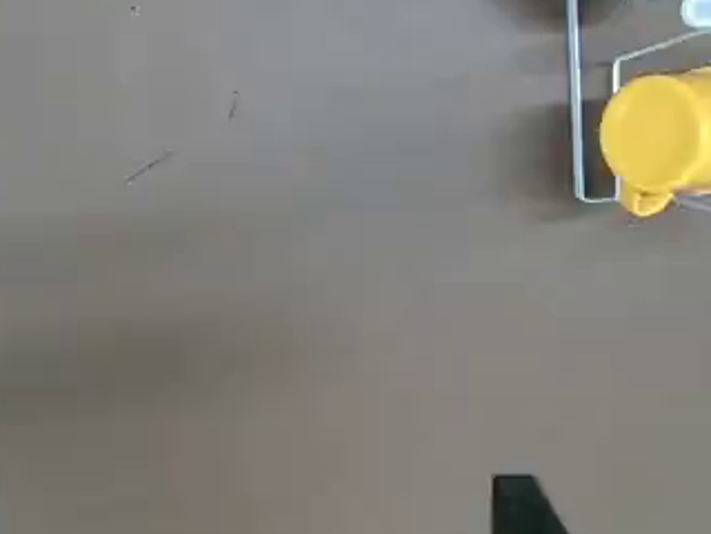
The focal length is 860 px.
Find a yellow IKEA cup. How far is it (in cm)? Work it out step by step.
Location: (678, 132)
Endpoints: (670, 75), (705, 192)
Apparent size = sqrt((705 - 670)**2 + (192 - 75)**2) = 122 px
Actual size ~ 7.0 cm
Distance = focal length * actual size / apparent size = 860 * 7.0 / 122 = 49.3 cm
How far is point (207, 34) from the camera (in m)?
0.61
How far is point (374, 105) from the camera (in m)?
0.62
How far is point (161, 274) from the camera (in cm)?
62.6
